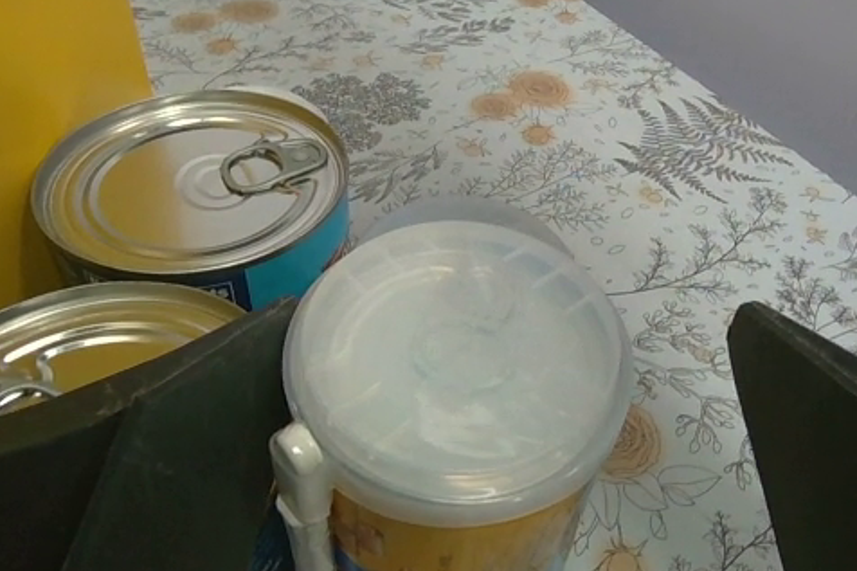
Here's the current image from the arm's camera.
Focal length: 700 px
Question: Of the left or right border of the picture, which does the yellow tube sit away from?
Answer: Right

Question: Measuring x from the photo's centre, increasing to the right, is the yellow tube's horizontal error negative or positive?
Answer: Negative

